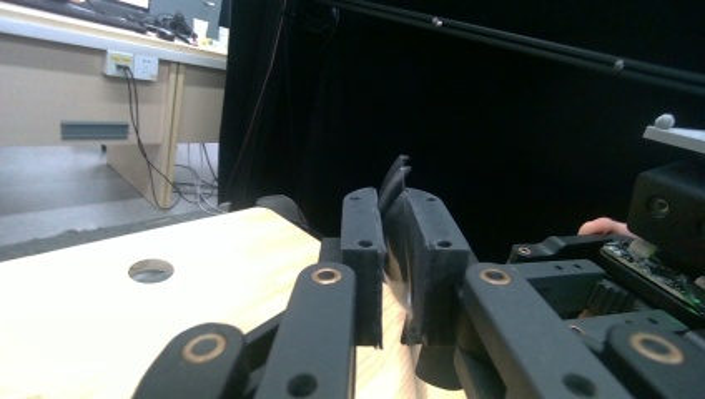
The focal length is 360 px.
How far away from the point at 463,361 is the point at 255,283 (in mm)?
423

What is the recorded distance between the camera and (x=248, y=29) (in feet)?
4.24

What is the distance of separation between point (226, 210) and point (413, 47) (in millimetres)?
1112

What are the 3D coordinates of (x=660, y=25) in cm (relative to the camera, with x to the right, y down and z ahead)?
(68.4, -38.7, 79.7)

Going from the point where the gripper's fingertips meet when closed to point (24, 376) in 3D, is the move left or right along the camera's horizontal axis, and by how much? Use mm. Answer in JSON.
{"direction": "left", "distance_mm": 271}

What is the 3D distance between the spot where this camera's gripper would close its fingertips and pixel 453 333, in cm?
4.1

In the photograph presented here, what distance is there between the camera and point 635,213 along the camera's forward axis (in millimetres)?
155

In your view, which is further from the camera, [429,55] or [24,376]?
[429,55]

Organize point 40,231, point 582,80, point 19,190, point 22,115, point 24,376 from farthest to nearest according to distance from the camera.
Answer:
point 19,190
point 40,231
point 22,115
point 582,80
point 24,376

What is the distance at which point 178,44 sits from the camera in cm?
144.3

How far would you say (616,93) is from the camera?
2.841 feet

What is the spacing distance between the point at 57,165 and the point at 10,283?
5.792 feet

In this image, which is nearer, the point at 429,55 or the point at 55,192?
the point at 429,55

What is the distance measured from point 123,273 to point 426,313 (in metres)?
0.44

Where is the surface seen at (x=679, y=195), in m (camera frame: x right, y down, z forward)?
(0.127, -0.002, 0.139)

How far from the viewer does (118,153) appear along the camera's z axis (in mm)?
1813

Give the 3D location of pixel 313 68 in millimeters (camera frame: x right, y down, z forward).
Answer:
(-162, -536, 1475)

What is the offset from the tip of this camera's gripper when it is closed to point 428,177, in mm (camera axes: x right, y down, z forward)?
(246, -85, 1114)

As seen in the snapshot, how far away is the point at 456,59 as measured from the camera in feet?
3.60

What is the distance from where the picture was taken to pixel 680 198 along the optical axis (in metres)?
0.14

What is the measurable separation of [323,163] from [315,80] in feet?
1.14

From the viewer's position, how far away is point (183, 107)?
4.973 ft

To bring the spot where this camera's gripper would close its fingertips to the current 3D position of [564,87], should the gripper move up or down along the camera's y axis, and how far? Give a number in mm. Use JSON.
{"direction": "up", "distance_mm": 299}

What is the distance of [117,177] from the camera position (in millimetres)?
1805

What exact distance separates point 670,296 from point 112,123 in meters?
1.61

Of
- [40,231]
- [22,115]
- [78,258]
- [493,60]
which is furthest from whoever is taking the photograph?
[40,231]

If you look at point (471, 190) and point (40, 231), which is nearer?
point (471, 190)
